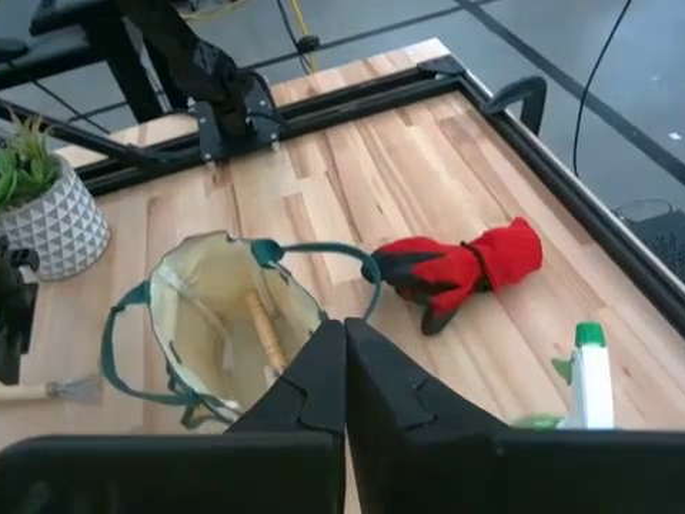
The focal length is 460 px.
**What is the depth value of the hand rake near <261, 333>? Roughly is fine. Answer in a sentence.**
In camera coordinates, the hand rake near <261, 333> has a depth of 48 centimeters.

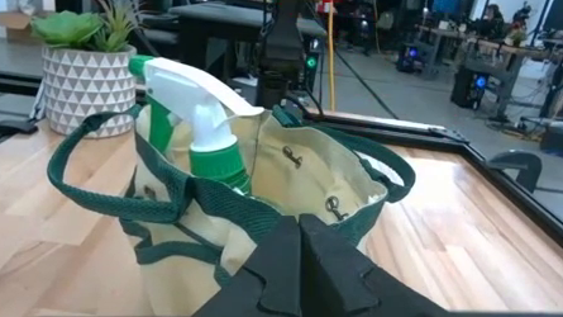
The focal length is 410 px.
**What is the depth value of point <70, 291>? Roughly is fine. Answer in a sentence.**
In camera coordinates, point <70, 291> has a depth of 31 centimeters.

